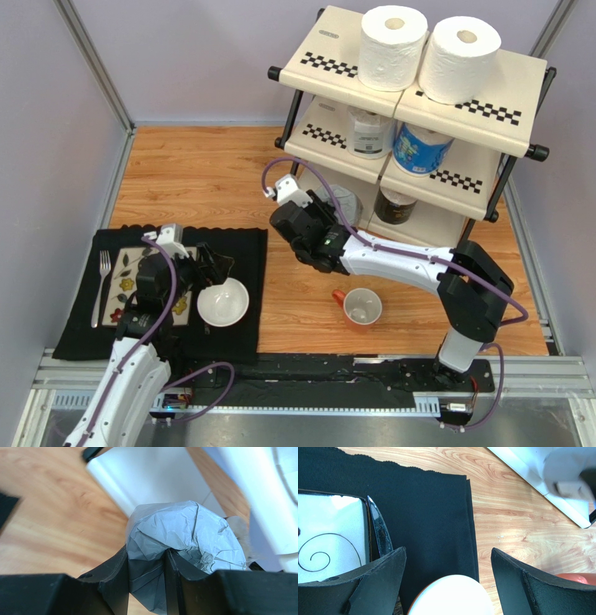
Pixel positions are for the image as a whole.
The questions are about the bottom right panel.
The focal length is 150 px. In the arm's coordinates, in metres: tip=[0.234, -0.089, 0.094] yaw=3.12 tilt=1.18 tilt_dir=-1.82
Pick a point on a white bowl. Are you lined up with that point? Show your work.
White bowl: pixel (451, 597)
Spot straight below the gripper: (421, 557)
Error right in the picture ≈ 0.033 m
Error up in the picture ≈ -0.051 m
Picture right, in the arm's axes = (cos(yaw), sin(yaw)) = (cos(3.12), sin(3.12)) = (-1.000, 0.022)
Picture up, in the arm's axes = (-sin(yaw), cos(yaw)) = (-0.022, -1.000)
Move = error right · picture right + error up · picture up = 0.033 · (-1.000, 0.022) + (-0.051) · (-0.022, -1.000) = (-0.032, 0.052) m
Target = tip + move = (0.234, -0.089) + (-0.032, 0.052) = (0.202, -0.037) m
Distance to move = √((-0.032)² + 0.052²) = 0.061 m
Lined up (within 0.02 m)? 0.061 ≥ 0.02, so no
